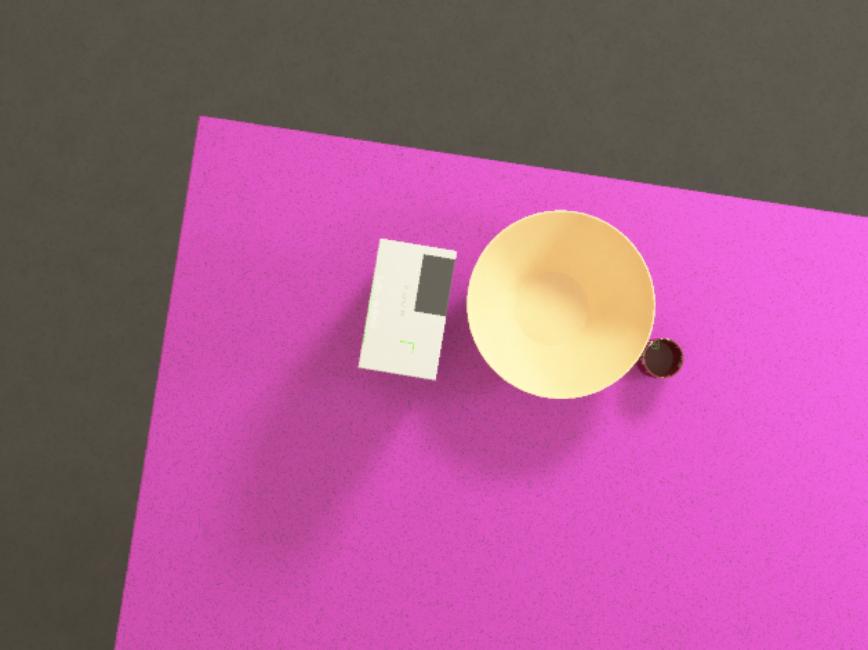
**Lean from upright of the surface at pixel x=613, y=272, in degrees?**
39

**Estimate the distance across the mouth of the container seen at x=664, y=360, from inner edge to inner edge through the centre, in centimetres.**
4.1

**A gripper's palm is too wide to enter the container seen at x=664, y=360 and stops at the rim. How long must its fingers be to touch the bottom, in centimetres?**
4.1

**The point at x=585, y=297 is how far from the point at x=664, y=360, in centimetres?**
11.4

